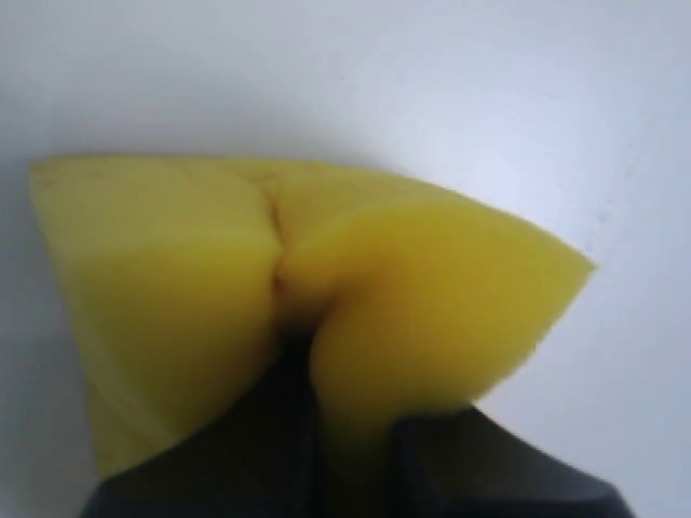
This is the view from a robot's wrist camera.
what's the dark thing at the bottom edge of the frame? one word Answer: gripper
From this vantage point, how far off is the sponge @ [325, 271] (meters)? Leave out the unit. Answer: 0.102
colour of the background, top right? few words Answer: white, slightly bluish grey
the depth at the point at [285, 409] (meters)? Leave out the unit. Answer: 0.086
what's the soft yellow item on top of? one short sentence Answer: The yellow item is on a plain, smooth surface.
